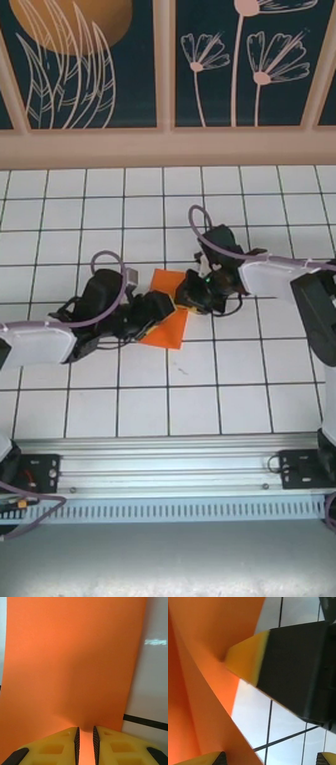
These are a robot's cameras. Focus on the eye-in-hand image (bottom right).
Would you say the paper at pixel x=171, y=669 is less than 19 centimetres from the gripper's fingertips?

yep

